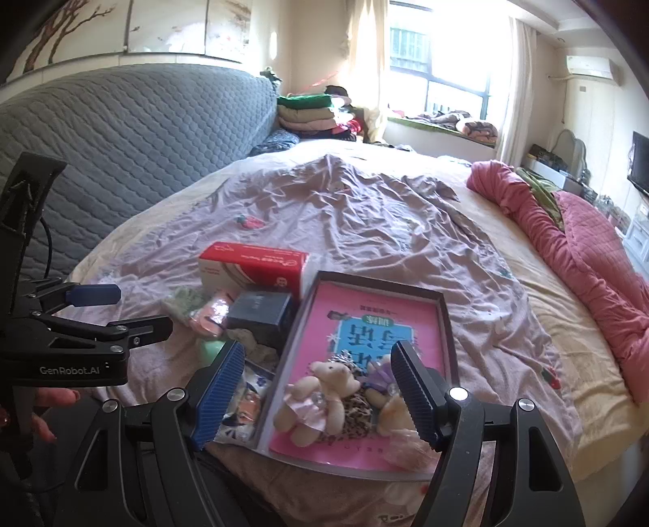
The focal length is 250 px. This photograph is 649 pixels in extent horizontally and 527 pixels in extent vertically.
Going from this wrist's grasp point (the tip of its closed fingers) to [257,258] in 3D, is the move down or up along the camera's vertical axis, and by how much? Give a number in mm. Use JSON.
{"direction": "up", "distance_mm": 65}

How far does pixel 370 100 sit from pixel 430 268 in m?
2.48

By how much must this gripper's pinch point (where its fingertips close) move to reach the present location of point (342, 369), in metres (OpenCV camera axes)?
(0.023, 0.060, 0.121)

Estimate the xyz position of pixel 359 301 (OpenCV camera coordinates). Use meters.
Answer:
(0.067, 0.040, 0.414)

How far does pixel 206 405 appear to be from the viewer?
0.241 feet

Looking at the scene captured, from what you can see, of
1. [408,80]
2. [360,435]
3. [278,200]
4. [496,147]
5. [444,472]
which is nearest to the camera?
[444,472]

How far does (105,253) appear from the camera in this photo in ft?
1.56

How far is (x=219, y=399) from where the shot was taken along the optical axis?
85mm

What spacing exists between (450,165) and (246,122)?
1363 mm

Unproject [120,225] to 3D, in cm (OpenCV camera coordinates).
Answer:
(-62.9, -16.5, 59.3)

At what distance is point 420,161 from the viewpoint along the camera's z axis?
1389 millimetres

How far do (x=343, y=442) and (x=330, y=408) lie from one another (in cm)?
5.3

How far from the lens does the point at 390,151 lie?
152.3 centimetres

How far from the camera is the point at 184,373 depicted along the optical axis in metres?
0.29

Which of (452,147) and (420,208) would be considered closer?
(420,208)

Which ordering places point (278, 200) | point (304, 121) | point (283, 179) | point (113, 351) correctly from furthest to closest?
point (304, 121) → point (283, 179) → point (278, 200) → point (113, 351)

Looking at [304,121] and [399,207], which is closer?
[399,207]

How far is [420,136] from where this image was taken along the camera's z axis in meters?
2.44

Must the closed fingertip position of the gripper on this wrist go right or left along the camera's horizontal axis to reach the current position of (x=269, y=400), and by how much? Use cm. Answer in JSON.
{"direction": "left", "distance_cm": 5.9}

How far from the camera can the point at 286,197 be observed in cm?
73.3

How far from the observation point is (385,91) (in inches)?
80.01

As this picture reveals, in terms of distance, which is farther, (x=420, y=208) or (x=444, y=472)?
(x=420, y=208)

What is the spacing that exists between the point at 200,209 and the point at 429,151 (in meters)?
2.80

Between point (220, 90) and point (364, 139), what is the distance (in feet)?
5.82

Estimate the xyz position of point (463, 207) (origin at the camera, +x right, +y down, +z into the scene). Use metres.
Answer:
(0.553, -0.268, 0.823)

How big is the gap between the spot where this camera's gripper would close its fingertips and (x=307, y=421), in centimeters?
13.7

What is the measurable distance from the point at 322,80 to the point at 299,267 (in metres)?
2.83
